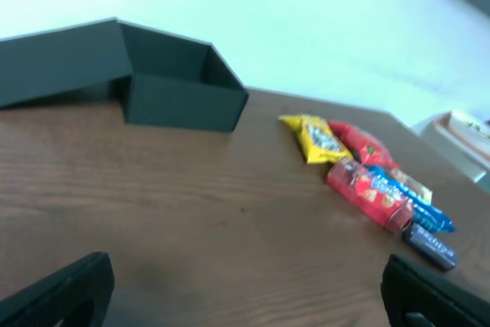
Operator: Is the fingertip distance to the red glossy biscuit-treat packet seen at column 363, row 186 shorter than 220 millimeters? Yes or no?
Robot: no
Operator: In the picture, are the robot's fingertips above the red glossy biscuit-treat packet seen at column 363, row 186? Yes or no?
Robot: no
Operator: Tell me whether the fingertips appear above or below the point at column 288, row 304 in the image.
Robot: above
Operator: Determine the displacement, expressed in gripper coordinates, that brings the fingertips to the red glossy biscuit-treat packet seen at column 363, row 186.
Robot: 190 millimeters to the right; 169 millimeters down; 339 millimeters forward
